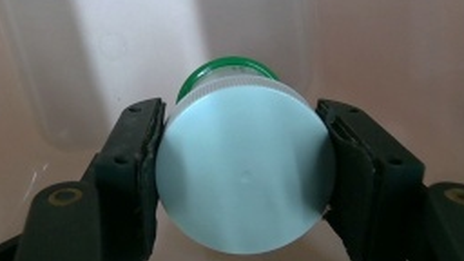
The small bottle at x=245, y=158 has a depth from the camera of 8 cm.
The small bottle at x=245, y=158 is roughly 4 cm across.
